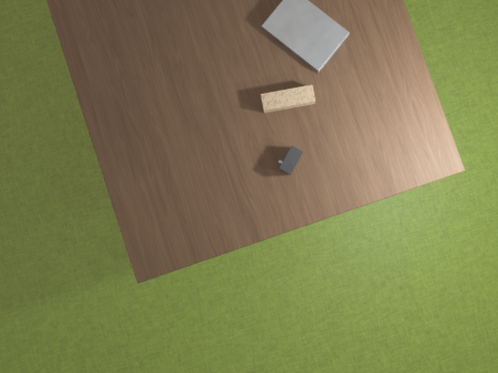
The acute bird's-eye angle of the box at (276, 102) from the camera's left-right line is 10°.
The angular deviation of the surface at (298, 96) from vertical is 90°.
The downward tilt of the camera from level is 84°.
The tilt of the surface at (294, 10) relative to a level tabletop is 0°.
